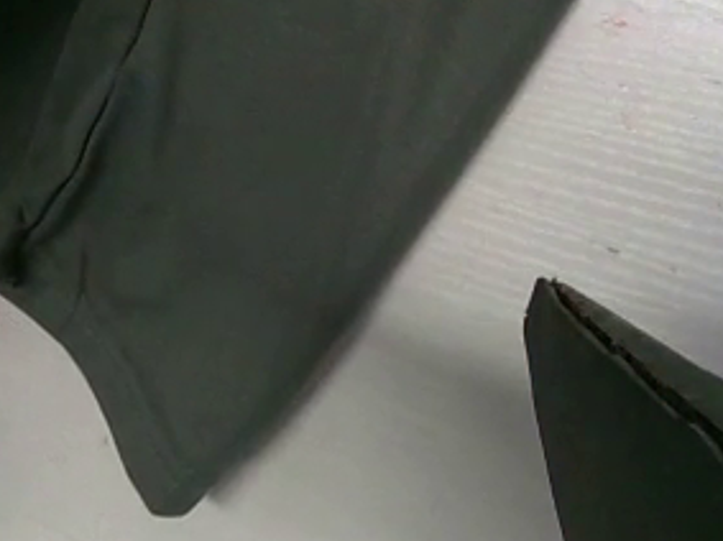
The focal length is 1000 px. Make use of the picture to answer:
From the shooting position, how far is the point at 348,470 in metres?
0.283

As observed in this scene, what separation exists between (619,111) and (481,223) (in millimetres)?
44

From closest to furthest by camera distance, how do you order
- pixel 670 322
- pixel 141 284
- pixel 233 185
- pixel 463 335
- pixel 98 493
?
1. pixel 670 322
2. pixel 463 335
3. pixel 233 185
4. pixel 141 284
5. pixel 98 493

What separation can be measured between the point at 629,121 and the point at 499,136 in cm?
3.1

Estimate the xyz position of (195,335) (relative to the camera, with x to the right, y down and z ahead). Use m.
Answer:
(-0.050, 0.019, 0.298)

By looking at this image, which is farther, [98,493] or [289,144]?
[98,493]

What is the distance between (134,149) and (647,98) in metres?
0.148

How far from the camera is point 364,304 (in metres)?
0.271

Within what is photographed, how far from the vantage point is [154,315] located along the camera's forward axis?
0.304 meters

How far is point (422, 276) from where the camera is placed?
262mm

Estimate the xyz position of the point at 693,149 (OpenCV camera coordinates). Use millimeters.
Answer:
(74, -27, 226)

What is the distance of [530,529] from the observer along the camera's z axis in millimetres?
261

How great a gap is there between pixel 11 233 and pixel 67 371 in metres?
0.049

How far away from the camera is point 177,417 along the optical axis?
0.305 m

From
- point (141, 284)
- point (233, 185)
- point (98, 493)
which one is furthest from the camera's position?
point (98, 493)

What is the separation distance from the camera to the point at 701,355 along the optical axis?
0.234 meters

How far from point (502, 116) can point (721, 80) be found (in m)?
0.051

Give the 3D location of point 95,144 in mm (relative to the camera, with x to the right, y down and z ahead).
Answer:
(-80, -38, 296)

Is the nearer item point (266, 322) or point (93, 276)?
point (266, 322)

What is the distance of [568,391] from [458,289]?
12.6cm

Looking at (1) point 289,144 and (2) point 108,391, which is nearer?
(1) point 289,144

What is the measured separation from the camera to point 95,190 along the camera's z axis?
302 mm

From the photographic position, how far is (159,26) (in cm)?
28.1
